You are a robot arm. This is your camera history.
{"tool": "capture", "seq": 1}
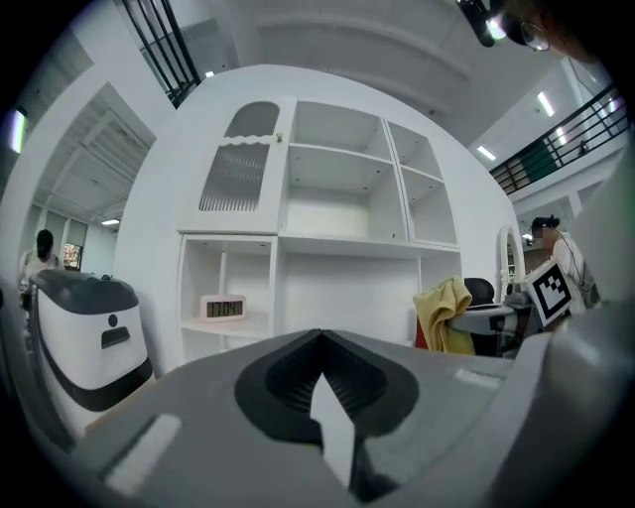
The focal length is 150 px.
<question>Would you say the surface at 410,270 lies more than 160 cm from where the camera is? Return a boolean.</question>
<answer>false</answer>
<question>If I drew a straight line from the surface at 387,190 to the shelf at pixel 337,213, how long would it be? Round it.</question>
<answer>about 24 cm</answer>
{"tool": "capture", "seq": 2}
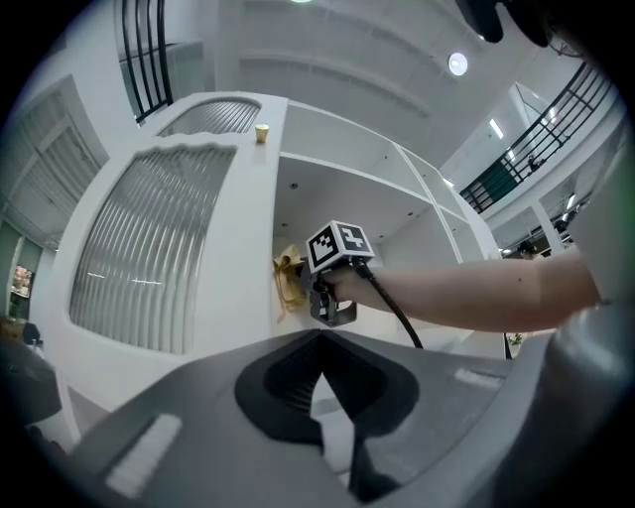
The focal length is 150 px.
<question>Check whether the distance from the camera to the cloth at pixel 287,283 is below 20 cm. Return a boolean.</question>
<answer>false</answer>
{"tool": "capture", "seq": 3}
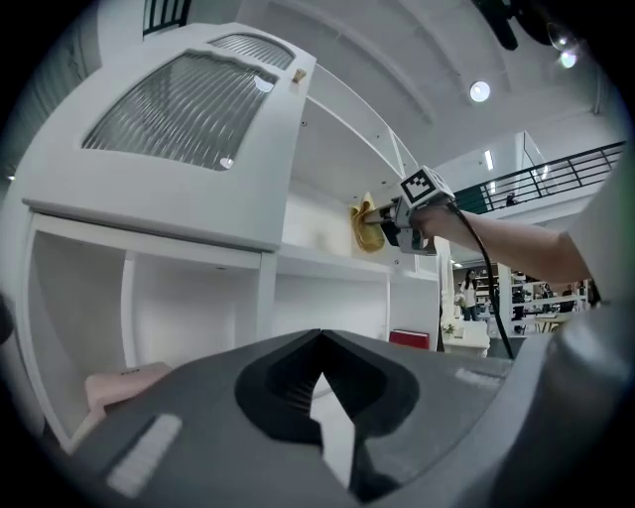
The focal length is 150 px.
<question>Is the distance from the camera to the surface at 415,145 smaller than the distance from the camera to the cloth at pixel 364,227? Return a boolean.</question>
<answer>false</answer>
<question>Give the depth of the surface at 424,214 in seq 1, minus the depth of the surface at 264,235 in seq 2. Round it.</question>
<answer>52 cm</answer>
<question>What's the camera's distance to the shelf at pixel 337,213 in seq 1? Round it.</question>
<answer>about 67 cm</answer>
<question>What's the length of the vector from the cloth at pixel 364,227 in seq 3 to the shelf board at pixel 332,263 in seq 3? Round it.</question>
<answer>about 21 cm</answer>
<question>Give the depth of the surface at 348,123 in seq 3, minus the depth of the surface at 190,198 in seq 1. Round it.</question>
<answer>15 cm</answer>
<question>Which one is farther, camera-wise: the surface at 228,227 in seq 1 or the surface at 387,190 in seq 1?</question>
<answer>the surface at 387,190 in seq 1</answer>
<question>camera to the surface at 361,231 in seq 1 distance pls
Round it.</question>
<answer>about 68 cm</answer>
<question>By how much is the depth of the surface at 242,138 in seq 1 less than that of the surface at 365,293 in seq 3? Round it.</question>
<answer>22 cm</answer>
